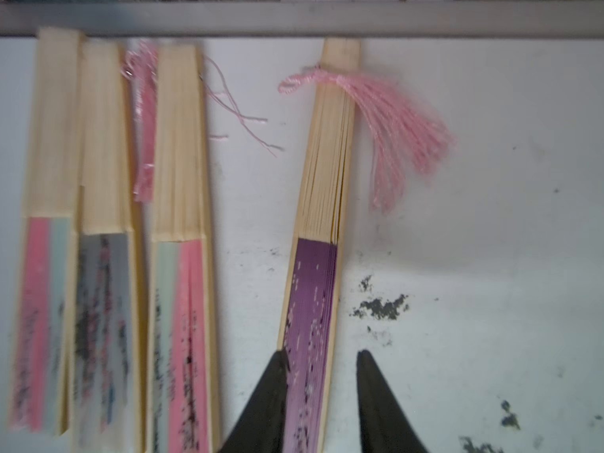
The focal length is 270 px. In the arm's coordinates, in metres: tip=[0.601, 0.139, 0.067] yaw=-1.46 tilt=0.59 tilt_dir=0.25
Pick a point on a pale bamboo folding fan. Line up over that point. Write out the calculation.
Pale bamboo folding fan: at (182, 406)
Spot straight below the gripper: (329, 332)
Error right in the image: about -0.073 m
Error up in the image: about -0.035 m
Image right, in the arm's axes = (cos(yaw), sin(yaw)) = (cos(-1.46), sin(-1.46)) = (0.111, -0.994)
Image up, in the arm's axes = (-sin(yaw), cos(yaw)) = (0.994, 0.111)
Move = error right * image right + error up * image up = -0.073 * (0.111, -0.994) + (-0.035) * (0.994, 0.111) = (-0.043, 0.069) m
Goal = tip + move = (0.601, 0.139) + (-0.043, 0.069) = (0.558, 0.208) m
Distance to move = sqrt((-0.043)^2 + 0.069^2) = 0.081 m
Already lined up (within 0.02 m)? 0.081 >= 0.02, so no
